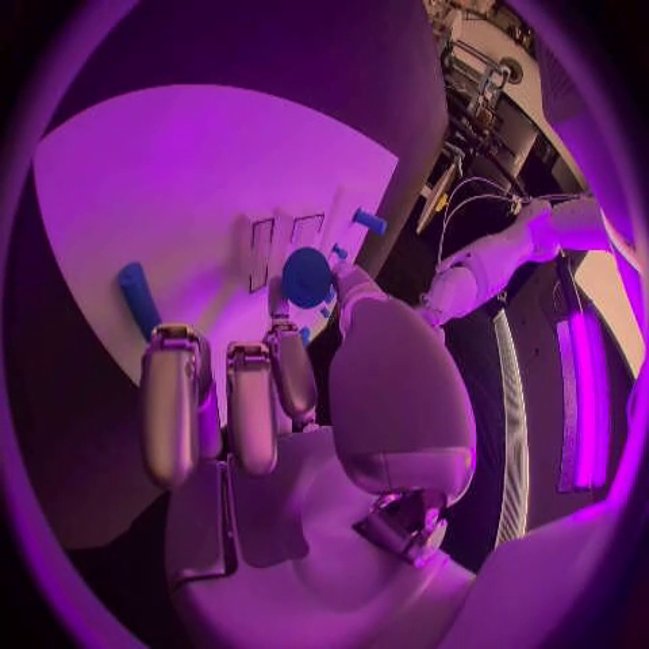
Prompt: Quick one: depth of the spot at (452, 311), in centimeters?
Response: 31 cm

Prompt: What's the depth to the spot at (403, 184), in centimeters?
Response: 35 cm

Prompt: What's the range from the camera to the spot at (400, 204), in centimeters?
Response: 43 cm

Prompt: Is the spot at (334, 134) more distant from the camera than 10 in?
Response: Nope

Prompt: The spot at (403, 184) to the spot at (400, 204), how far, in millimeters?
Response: 84 mm

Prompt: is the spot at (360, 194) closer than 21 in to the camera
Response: Yep

